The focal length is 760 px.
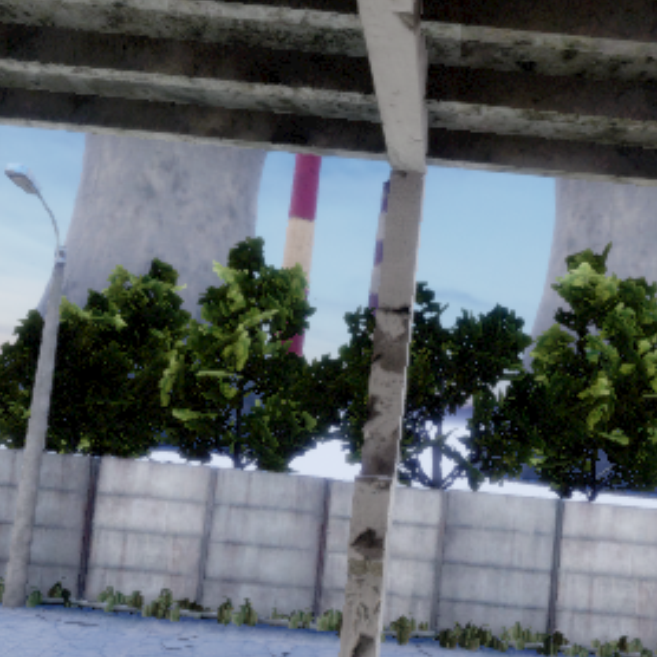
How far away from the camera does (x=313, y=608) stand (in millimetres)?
19440

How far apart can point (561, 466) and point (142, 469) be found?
39.4 feet

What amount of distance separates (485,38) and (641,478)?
801 inches

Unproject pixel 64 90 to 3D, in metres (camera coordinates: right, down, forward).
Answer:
(-2.26, -2.10, 7.39)

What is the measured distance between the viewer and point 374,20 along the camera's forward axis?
4.40 m

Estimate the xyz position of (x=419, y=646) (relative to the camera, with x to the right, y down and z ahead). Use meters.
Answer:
(2.27, 7.67, 17.68)

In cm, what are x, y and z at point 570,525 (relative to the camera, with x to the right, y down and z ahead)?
(636, 515, 1866)

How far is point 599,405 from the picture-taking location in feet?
64.6

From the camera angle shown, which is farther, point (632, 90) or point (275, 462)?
point (275, 462)

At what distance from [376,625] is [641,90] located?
187 inches

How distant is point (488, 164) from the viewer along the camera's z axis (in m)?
6.74

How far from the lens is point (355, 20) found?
4.98 meters

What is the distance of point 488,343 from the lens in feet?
71.9

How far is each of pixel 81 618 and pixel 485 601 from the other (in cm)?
985

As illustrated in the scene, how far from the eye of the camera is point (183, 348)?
3659cm

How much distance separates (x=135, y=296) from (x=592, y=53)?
1319 inches

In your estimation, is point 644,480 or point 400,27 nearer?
point 400,27

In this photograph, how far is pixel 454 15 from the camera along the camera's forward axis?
4.83 metres

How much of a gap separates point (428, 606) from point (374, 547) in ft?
46.3

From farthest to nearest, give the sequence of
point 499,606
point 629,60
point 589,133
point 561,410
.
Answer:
point 561,410 → point 499,606 → point 589,133 → point 629,60

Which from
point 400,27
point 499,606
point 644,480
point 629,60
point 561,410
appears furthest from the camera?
point 644,480

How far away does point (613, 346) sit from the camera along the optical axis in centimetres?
2241
